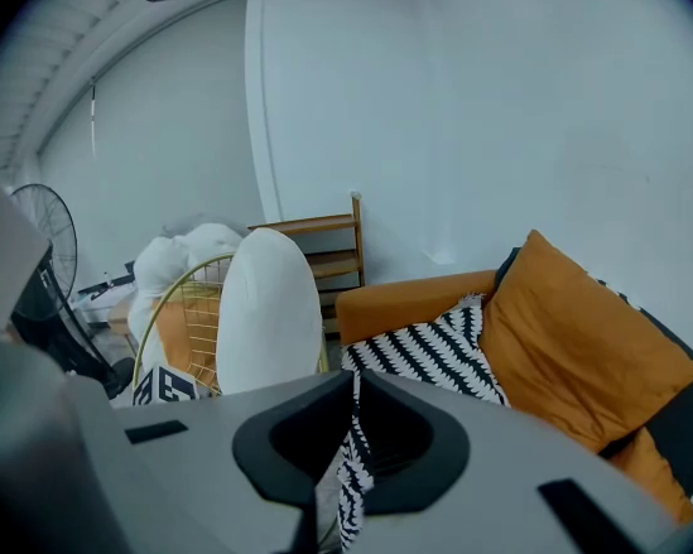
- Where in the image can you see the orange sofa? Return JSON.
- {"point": [399, 302]}
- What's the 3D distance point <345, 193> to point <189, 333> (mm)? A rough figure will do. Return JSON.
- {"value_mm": 1014}
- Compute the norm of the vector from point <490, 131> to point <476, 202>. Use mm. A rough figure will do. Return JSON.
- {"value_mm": 324}
